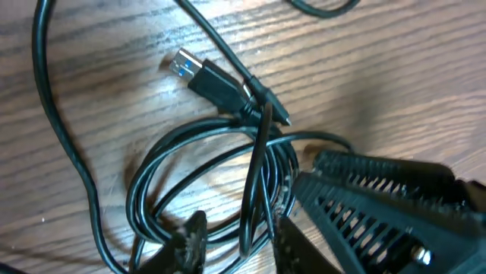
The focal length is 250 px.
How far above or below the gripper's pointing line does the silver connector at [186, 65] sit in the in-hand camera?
1.9 inches up
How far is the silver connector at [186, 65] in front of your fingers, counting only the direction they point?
2.5 inches
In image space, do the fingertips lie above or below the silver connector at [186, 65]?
below
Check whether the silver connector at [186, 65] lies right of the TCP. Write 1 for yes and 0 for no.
0
